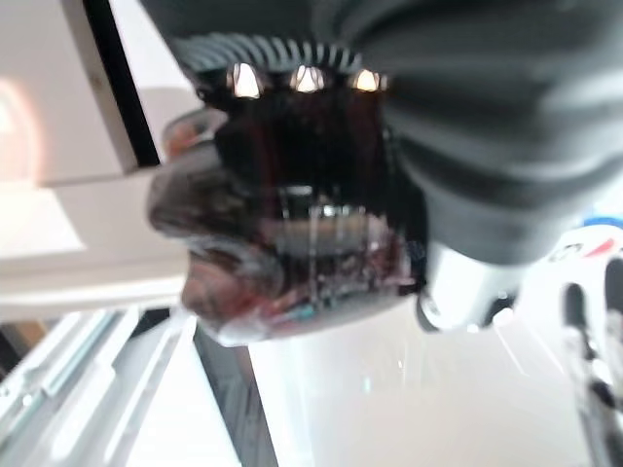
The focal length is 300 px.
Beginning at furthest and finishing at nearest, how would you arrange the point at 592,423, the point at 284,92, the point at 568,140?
the point at 592,423, the point at 284,92, the point at 568,140

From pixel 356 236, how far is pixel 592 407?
0.610 feet

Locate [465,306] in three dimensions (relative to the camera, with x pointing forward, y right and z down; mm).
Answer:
(87, 42, 16)

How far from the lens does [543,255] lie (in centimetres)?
6.7

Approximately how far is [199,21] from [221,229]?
0.04m

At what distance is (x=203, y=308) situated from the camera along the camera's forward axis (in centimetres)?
8.2

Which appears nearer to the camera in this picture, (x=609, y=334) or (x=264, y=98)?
(x=264, y=98)

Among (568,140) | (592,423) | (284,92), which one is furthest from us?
(592,423)

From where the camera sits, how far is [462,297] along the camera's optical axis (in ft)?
0.28

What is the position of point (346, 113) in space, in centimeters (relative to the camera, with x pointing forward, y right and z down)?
(7.2, 0.7, -3.2)

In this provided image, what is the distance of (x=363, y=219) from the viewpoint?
0.251 ft

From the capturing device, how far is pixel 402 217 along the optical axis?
78 mm

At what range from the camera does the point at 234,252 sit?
77 millimetres

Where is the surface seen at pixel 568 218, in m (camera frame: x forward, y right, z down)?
(0.059, 0.048, -0.006)

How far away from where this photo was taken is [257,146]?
73 mm

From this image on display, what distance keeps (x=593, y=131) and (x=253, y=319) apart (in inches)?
3.07

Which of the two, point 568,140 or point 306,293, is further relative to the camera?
point 306,293

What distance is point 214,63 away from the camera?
71mm

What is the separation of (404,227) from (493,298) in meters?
0.03

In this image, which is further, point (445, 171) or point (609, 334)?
point (609, 334)

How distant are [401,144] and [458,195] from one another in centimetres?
1.5

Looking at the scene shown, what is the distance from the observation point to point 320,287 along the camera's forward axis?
0.260 ft

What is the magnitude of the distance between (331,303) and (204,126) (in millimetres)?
56
